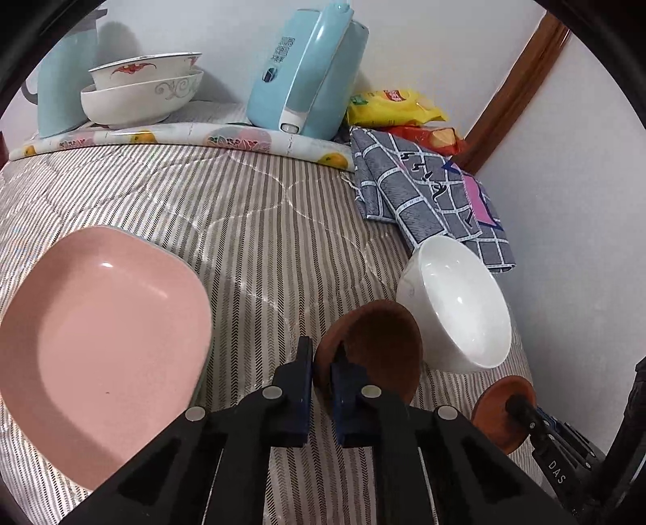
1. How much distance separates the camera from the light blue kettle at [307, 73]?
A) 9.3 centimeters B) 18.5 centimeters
B
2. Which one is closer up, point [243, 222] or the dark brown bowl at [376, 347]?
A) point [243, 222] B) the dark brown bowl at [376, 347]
B
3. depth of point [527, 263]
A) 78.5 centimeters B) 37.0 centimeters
B
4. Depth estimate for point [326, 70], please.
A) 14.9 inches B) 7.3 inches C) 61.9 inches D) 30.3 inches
B
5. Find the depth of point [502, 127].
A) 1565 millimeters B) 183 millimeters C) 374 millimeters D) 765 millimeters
C
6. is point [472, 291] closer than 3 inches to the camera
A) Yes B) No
B
